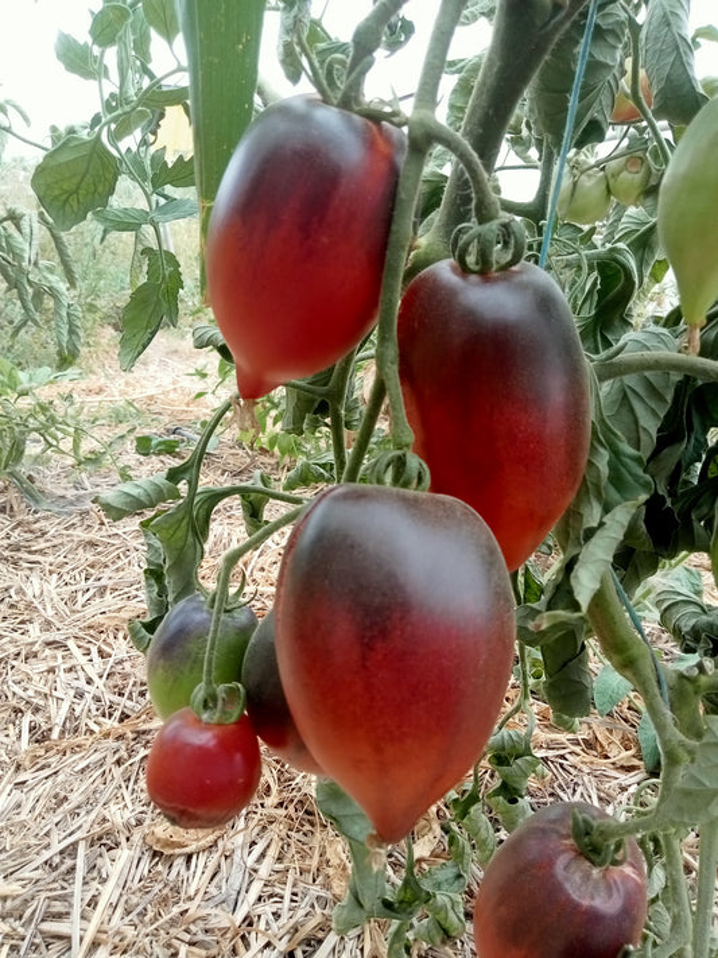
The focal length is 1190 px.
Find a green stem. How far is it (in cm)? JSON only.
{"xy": [637, 673], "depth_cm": 36.1}
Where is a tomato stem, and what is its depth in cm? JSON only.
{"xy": [220, 608], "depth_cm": 36.5}
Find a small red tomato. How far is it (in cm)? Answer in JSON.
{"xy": [202, 770], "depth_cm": 37.5}
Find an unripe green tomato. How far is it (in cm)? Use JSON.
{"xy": [190, 651], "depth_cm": 41.3}
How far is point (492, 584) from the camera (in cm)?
26.2
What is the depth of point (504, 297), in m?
0.279
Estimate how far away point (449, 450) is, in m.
0.287
